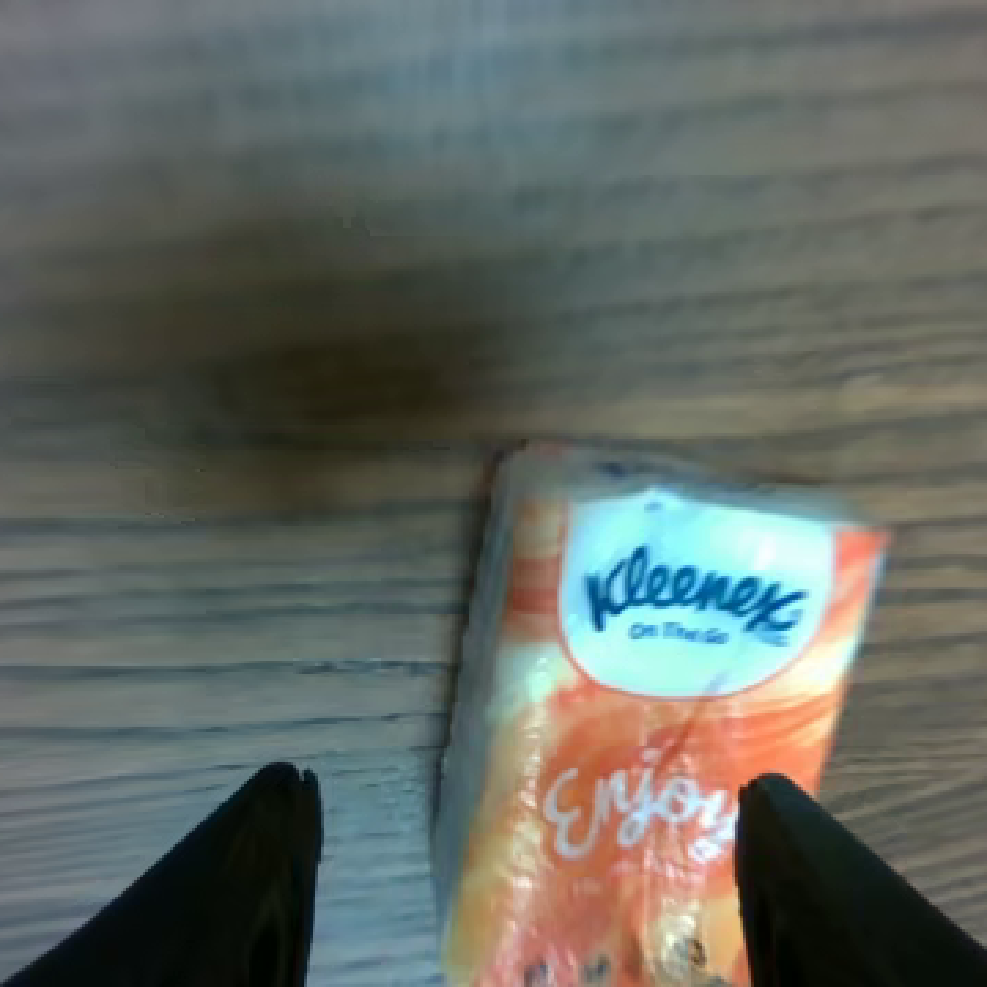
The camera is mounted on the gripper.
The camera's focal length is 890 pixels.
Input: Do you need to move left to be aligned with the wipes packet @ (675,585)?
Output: no
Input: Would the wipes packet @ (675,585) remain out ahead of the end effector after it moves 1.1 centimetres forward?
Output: yes
